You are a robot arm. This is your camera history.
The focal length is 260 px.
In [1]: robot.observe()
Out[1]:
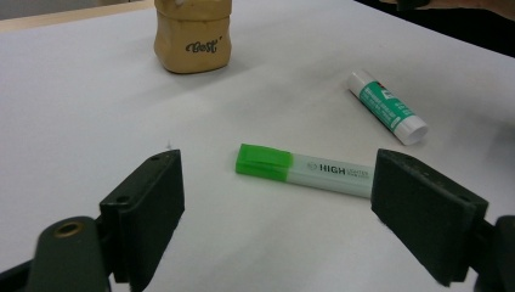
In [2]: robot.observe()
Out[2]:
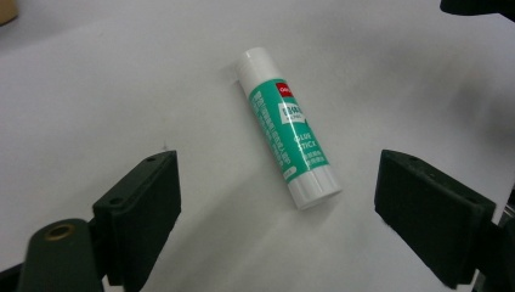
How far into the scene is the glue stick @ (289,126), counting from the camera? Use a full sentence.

The photo places the glue stick @ (289,126) at a depth of 13.9 cm.

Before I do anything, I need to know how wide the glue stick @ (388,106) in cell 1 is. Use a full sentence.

The true width of the glue stick @ (388,106) in cell 1 is 2.6 cm.

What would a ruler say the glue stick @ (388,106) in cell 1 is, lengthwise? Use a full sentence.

From one end to the other, the glue stick @ (388,106) in cell 1 is roughly 9.8 cm.

